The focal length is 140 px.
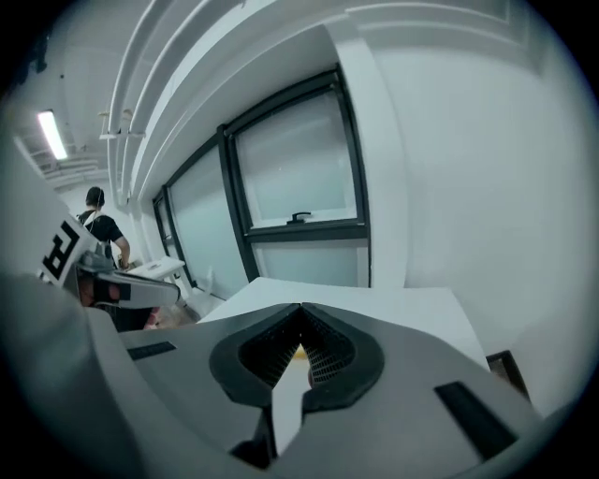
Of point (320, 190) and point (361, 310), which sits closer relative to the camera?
point (361, 310)

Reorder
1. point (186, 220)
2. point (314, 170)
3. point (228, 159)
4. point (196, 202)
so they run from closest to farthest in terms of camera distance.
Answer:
point (314, 170) → point (228, 159) → point (196, 202) → point (186, 220)

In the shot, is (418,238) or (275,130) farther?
(275,130)

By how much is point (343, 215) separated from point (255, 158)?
699 mm

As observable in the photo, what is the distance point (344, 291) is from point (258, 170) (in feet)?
2.915

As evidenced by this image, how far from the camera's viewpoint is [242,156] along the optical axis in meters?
0.904

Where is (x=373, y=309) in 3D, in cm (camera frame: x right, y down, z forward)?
(21.3, 20.8, 36.0)

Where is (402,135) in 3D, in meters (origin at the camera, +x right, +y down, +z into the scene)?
(0.299, -0.302, 0.306)

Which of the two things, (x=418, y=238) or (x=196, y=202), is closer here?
(x=418, y=238)

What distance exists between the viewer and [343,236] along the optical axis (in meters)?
0.742

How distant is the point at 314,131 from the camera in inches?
26.23

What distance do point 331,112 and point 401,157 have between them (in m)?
0.539

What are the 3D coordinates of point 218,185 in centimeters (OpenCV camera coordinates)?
(-72.5, -45.9, 110.1)

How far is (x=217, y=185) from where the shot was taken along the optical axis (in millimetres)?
1106

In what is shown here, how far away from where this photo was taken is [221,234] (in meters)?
1.279

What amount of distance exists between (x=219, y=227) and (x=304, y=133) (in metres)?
1.108

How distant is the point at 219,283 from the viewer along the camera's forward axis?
1.624 meters

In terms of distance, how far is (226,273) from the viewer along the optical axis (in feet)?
4.807

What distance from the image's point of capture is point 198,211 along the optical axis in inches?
53.54

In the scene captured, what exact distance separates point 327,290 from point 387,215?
1.065 ft

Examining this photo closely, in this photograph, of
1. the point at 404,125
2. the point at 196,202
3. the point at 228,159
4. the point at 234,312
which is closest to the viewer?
the point at 404,125

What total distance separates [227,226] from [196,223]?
25.31 inches

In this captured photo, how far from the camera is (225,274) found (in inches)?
58.20
